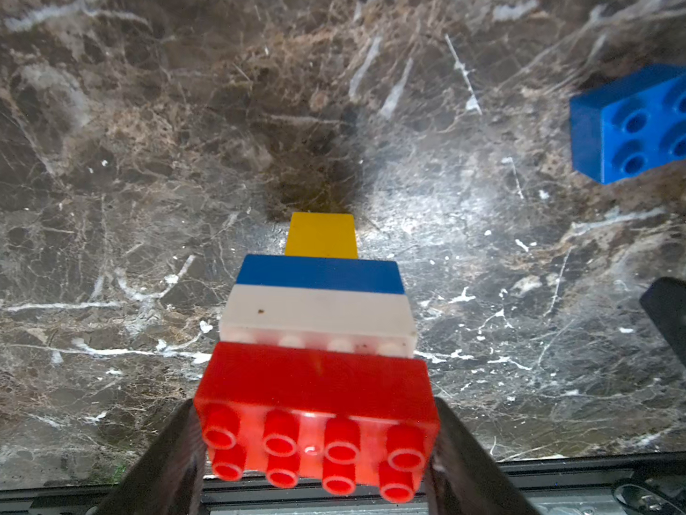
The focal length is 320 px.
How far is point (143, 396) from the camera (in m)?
0.255
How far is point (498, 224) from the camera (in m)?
0.164
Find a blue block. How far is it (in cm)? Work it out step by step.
Position in the image: (632, 120)
Opposite edges: (624, 77), (655, 166)
Span in the image = sqrt((655 - 624)^2 + (166 - 77)^2) = 94 px
Real span: about 3.6 cm
Depth = focal length * real span / span in the image = 320 * 3.6 / 94 = 12.3 cm
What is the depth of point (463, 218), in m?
0.163
